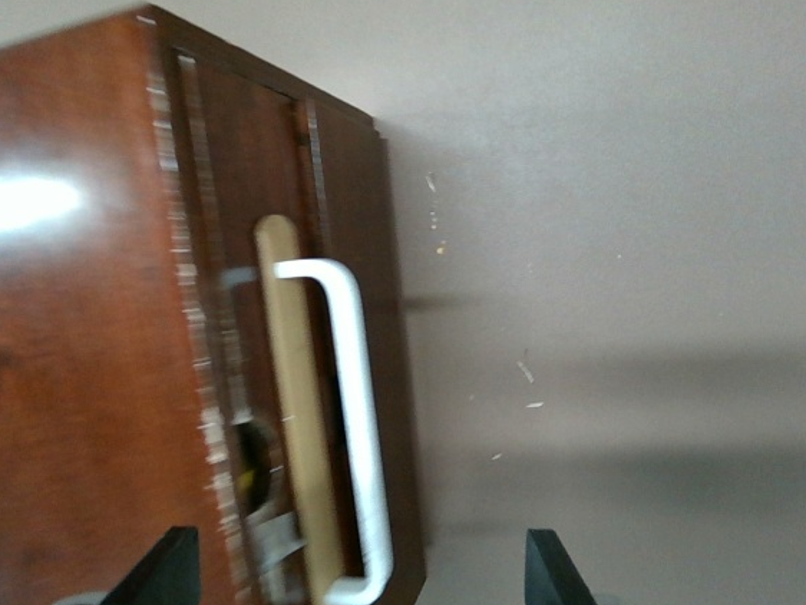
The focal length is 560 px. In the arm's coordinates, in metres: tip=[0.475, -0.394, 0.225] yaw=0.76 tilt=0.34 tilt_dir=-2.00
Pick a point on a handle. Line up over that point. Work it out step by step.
Handle: pixel (352, 591)
Spot straight below the gripper: (491, 351)
Gap right in the image ≈ -0.036 m
Gap up in the image ≈ -0.075 m
Image right, in the arm's axes = (cos(yaw), sin(yaw)) = (cos(0.76), sin(0.76)) = (0.725, 0.689)
Image up, in the arm's axes = (-sin(yaw), cos(yaw)) = (-0.689, 0.725)
Move = gap right × image right + gap up × image up = -0.036 × (0.725, 0.689) + (-0.075) × (-0.689, 0.725) = (0.026, -0.079) m
Goal = tip + move = (0.475, -0.394) + (0.026, -0.079) = (0.501, -0.473) m
Distance to move = √(0.026² + (-0.079)²) = 0.083 m
Lined up before the move (within 0.02 m)? 0.083 ≥ 0.02, so no
